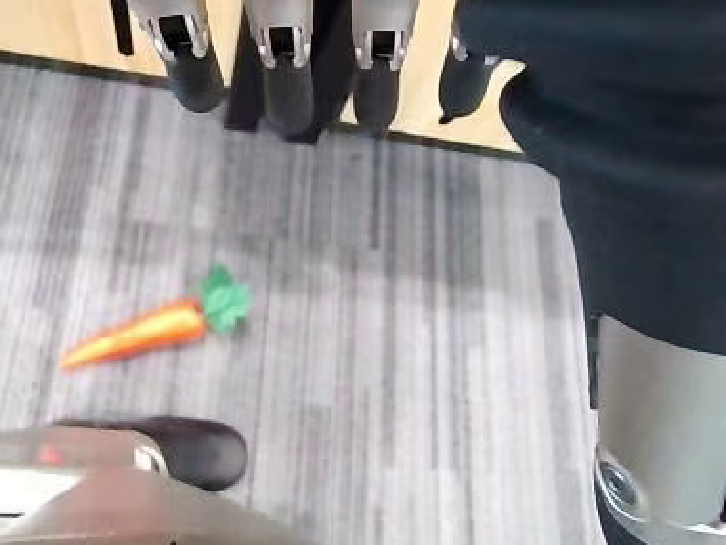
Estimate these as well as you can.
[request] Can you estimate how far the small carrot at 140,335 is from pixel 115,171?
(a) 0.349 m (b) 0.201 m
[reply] (b) 0.201 m
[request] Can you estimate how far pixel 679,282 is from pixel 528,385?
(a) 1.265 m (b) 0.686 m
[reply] (b) 0.686 m
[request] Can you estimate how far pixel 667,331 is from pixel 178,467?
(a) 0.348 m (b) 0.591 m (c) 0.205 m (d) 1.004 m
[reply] (b) 0.591 m
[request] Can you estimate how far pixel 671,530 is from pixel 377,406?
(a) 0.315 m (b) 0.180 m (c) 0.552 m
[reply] (c) 0.552 m
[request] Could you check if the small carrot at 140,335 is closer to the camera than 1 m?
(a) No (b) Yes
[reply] (b) Yes
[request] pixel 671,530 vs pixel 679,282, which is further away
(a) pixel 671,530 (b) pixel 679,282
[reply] (a) pixel 671,530
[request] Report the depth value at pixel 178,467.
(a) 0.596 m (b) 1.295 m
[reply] (a) 0.596 m
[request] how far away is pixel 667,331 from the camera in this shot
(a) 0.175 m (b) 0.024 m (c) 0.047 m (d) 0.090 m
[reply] (d) 0.090 m
